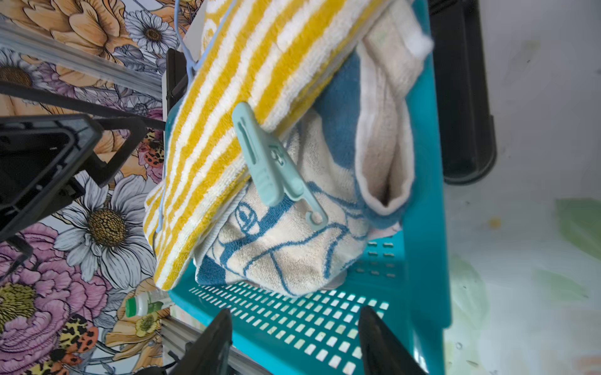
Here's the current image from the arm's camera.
1. Estimate how far from the lens point (431, 94) is.
Approx. 9.0 cm
2. Is it point (248, 60) or point (290, 217) that's closer to the camera?
Point (248, 60)
3. Point (326, 360) — depth?
Approx. 14.5 cm
4. how far is point (290, 217) from point (508, 82) in real life
Approx. 18.1 cm
